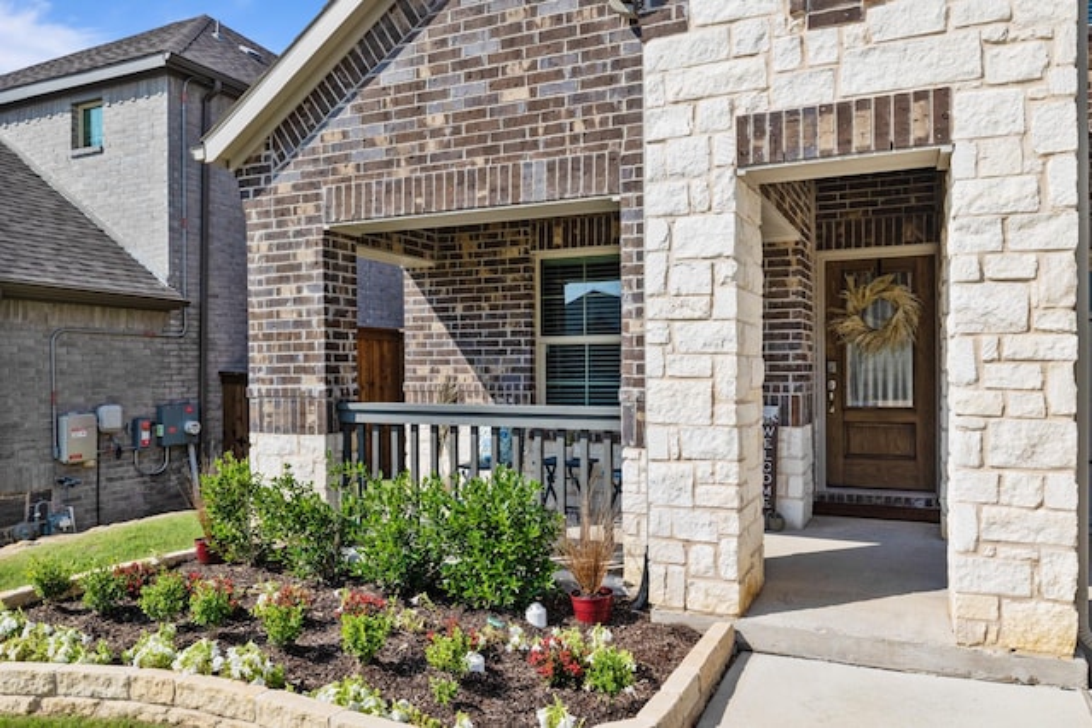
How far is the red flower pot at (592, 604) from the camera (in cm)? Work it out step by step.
Edge pixels: (570, 601), (613, 601)
True span ≈ 22.1 cm
Apparent span = 613 - 570 = 43 px
Focal length ≈ 760 px
Distance = focal length · true span / apparent span = 760 · 22.1 / 43 = 390.6 cm
